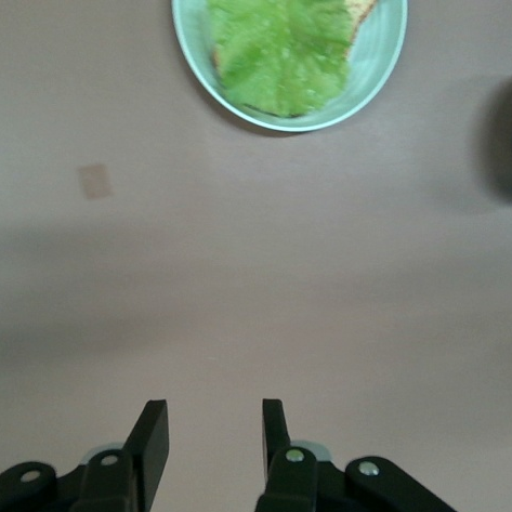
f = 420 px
<question>Estimate the vertical offset, in the gripper's frame, from the end-effector axis to the green bowl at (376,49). Reply in plain English.</question>
<answer>The gripper's vertical error to the green bowl, expressed in its own frame, is 235 millimeters up.</answer>
<question>Distance the end effector must still advance to come level with the green bowl? Reply in plain English.</question>
<answer>The remaining forward travel before the fingers are even with the green bowl is 229 millimeters.</answer>
<question>How far do I shift left or right to line up with the green bowl? Reply in plain English.</question>
<answer>Centering the tool tip on the green bowl calls for a sideways translation of 130 millimeters right.</answer>
